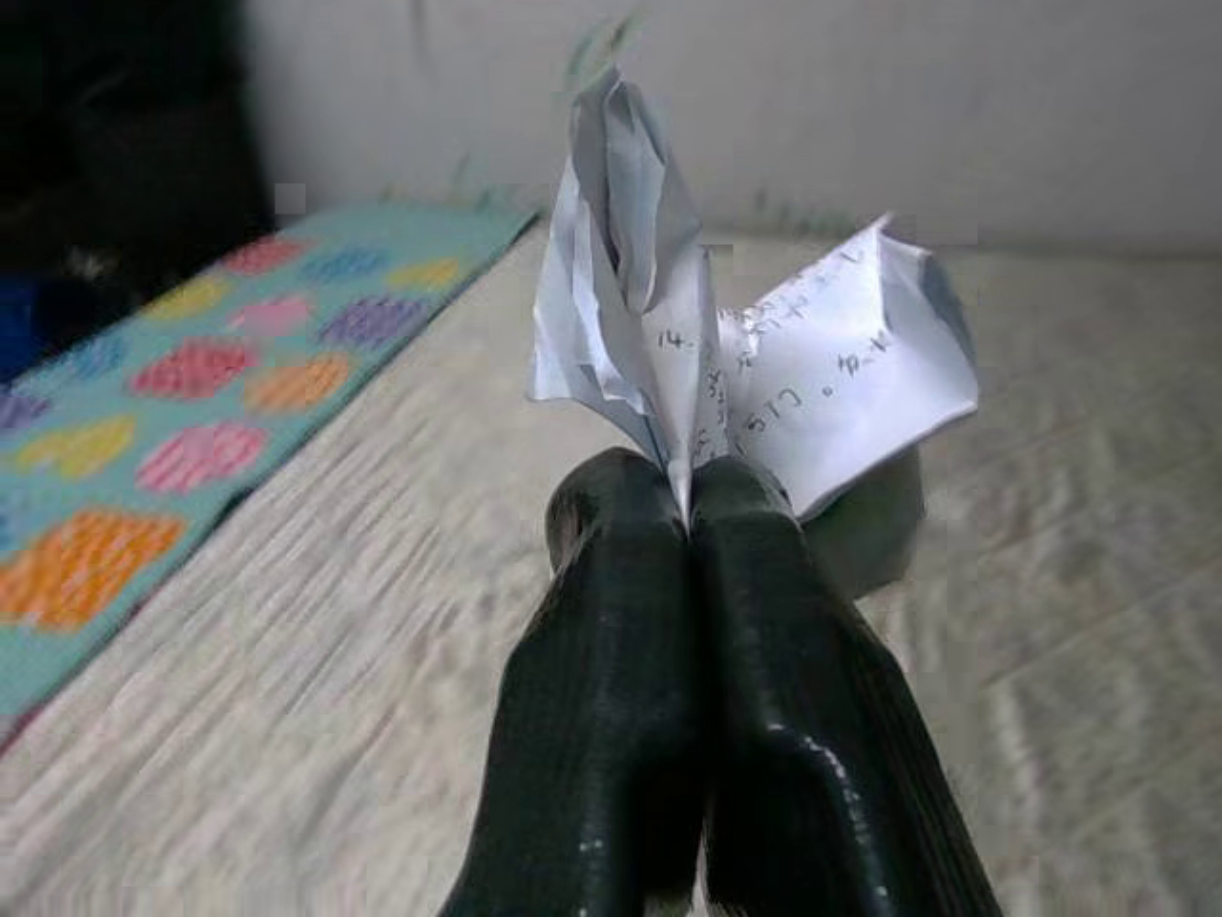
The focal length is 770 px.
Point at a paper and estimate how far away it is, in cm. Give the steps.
Position in the image: (816, 381)
Opposite edges: (550, 238), (915, 441)
Apparent size = √((915 − 550)² + (441 − 238)²) = 418 px
Actual size ≈ 6.3 cm
Depth = focal length × actual size ÷ apparent size = 770 × 6.3 ÷ 418 = 11.6 cm
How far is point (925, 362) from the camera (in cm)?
12.2
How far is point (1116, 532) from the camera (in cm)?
66.6
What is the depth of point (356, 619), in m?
0.621
